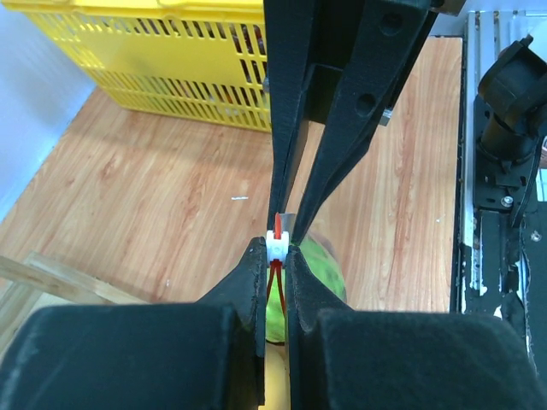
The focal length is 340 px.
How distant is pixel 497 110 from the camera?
37.1 cm

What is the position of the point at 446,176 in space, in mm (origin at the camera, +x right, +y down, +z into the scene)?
(231, -44, 457)

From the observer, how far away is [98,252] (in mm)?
501

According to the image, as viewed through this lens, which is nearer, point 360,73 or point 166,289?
point 360,73

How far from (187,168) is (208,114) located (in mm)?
98

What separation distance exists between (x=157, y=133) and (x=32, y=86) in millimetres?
250

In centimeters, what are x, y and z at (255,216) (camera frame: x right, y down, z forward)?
(-3.3, 1.2, 48.1)

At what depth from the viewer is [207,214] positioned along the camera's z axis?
0.50 meters

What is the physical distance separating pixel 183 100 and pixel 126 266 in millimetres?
272

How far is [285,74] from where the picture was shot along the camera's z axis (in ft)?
0.47

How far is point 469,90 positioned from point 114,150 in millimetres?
608

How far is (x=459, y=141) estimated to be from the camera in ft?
1.58

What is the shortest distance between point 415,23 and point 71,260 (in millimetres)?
550

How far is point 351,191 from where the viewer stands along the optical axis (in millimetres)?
472

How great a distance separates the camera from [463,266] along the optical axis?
0.40 meters

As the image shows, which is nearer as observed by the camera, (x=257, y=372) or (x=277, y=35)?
(x=257, y=372)

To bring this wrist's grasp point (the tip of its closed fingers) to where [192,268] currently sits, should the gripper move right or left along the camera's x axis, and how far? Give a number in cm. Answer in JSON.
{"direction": "left", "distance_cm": 11.8}

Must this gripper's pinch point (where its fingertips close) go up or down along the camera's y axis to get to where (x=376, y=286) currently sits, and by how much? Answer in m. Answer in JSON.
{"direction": "down", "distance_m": 0.077}

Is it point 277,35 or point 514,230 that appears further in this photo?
point 514,230

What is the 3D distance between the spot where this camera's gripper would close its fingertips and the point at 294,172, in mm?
49

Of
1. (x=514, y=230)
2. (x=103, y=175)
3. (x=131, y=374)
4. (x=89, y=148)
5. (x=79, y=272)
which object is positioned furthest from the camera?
(x=89, y=148)

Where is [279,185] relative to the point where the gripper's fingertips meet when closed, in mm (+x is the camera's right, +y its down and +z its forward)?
(1, -30, 18)

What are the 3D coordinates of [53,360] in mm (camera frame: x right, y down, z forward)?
(-21, 14, 31)

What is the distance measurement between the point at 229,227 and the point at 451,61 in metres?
0.46

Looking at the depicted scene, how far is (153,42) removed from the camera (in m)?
0.42

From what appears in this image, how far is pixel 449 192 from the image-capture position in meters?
0.45

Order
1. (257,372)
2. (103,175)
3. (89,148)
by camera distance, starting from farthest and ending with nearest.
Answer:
(89,148)
(103,175)
(257,372)
